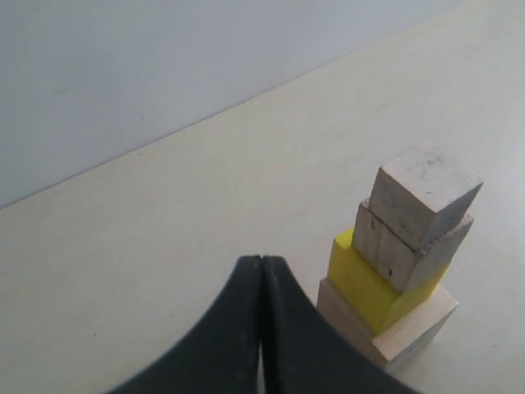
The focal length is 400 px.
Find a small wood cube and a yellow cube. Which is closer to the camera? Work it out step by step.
Small wood cube: at (423, 192), depth ≈ 21.7 cm
Yellow cube: at (369, 293), depth ≈ 29.3 cm
Comparison: 21.7 < 29.3
Closer: small wood cube
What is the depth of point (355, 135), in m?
0.590
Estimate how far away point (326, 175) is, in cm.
53.9
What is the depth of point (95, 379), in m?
0.380
